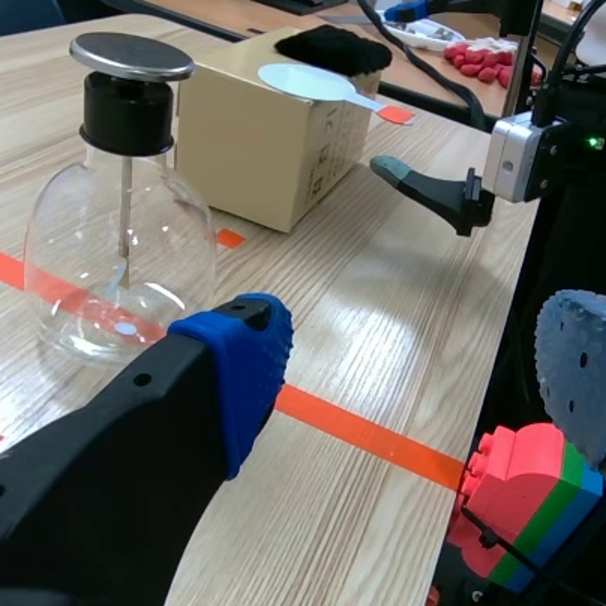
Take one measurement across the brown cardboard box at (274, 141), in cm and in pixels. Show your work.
Physical size ≈ 13.8 cm
Opposite edges: (201, 59), (323, 195)
Size in pixels = √((323 - 201)² + (195 - 59)²) = 183 px
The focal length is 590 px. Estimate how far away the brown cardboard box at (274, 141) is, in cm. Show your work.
Depth = focal length × physical size / size in pixels = 590 × 13.8 / 183 = 44.5 cm
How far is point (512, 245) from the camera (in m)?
0.52
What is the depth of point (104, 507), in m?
0.08
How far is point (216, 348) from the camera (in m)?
0.10
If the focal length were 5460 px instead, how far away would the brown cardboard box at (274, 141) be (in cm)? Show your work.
Depth = focal length × physical size / size in pixels = 5460 × 13.8 / 183 = 411.7 cm
